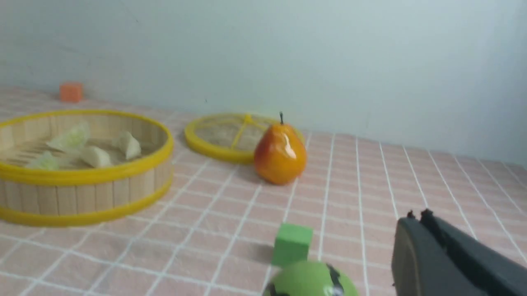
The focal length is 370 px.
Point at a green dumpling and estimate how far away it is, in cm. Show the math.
Pixel: (310, 278)
Opposite edges: (272, 278), (348, 278)
Size in pixels = 348 − 272 = 76 px
Real size ≈ 5.6 cm
Distance from the camera = focal length × real size / size in pixels = 370 × 5.6 / 76 = 27.3 cm
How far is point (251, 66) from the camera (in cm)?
78.0
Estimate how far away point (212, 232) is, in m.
0.43
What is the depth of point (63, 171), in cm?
38.5
